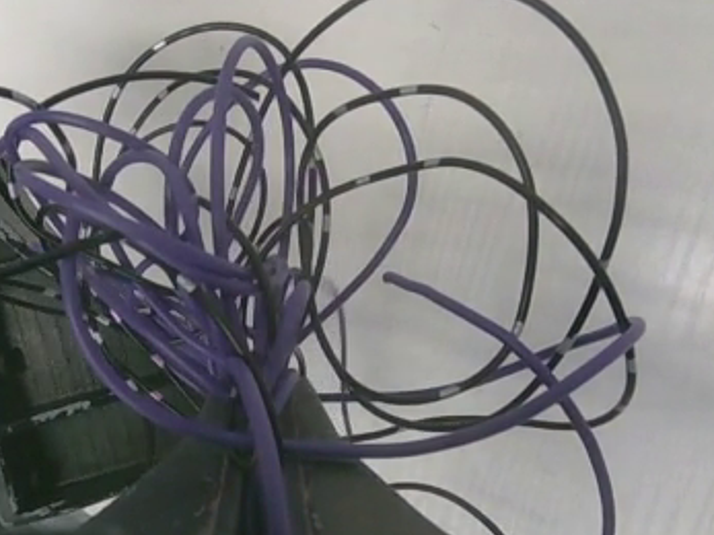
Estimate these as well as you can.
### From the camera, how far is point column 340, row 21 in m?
Roughly 0.299 m

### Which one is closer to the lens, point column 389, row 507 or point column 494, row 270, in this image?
Point column 389, row 507

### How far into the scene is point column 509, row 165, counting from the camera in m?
Roughly 0.265 m

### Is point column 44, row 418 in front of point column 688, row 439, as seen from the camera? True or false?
True

